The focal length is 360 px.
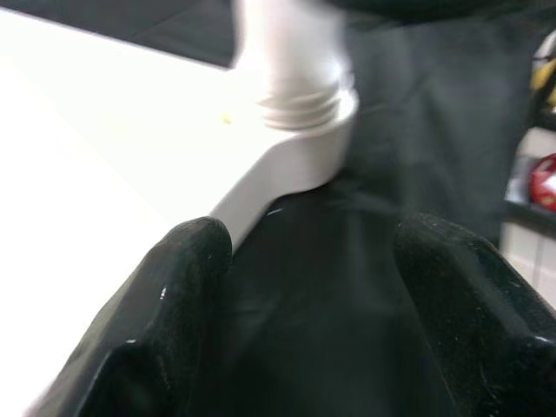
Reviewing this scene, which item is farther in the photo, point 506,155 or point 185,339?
point 506,155

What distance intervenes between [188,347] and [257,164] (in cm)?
9.9

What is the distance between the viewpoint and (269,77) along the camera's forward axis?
5.69 inches

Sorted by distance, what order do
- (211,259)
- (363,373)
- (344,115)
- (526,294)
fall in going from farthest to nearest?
(344,115)
(363,373)
(211,259)
(526,294)

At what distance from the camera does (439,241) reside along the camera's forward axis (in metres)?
0.078

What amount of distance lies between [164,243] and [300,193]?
111mm

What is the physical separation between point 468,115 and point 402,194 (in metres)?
0.086

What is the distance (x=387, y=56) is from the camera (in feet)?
0.898

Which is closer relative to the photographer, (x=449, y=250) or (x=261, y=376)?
(x=449, y=250)

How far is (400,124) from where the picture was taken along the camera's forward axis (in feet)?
0.709

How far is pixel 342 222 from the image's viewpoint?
166mm

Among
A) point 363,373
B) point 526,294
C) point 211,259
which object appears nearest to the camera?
point 526,294

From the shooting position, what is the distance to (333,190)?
0.181 metres

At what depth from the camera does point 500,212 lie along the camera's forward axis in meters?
0.170

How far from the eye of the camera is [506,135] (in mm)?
206

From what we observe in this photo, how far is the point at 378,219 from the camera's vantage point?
16.6cm

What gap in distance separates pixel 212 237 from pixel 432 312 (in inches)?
2.15

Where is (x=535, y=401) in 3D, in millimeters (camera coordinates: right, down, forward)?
(39, 30, 55)

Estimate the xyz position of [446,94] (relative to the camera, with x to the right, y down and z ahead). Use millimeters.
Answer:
(110, -75, 237)

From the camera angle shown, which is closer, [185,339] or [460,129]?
[185,339]

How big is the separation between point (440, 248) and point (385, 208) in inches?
3.78

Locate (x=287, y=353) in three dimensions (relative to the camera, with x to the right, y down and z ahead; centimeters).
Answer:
(0.2, 5.2, 12.5)

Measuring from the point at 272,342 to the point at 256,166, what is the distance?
0.072 m
